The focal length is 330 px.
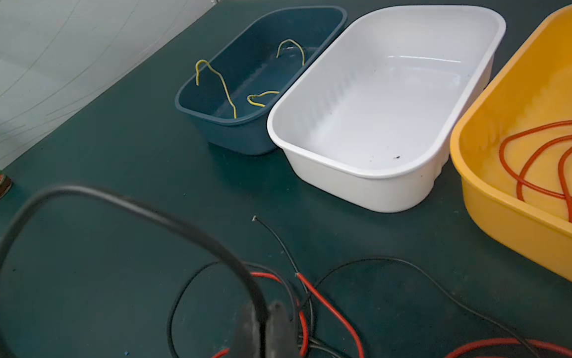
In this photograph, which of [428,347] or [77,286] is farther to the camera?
[77,286]

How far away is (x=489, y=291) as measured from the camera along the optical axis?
247 mm

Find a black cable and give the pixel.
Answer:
[79, 192]

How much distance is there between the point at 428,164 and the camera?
0.851ft

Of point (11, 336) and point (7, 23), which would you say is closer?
point (11, 336)

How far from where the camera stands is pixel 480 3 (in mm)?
473

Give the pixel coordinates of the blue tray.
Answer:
[223, 132]

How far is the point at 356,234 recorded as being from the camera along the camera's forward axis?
0.301m

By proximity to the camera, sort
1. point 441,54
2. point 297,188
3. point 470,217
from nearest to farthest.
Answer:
point 470,217 < point 297,188 < point 441,54

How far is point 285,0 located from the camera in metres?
0.709

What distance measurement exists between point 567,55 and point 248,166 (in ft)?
1.101

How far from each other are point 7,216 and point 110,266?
0.263 m

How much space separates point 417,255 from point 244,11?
0.657m

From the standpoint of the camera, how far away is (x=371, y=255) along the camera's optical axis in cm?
28.7

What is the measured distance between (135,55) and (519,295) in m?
0.797

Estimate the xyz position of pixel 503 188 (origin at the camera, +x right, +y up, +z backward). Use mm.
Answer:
(174, -4, -286)

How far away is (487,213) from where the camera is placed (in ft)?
0.796

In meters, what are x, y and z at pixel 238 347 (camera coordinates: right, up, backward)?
(-0.011, -0.035, -0.080)

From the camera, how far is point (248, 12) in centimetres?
72.6
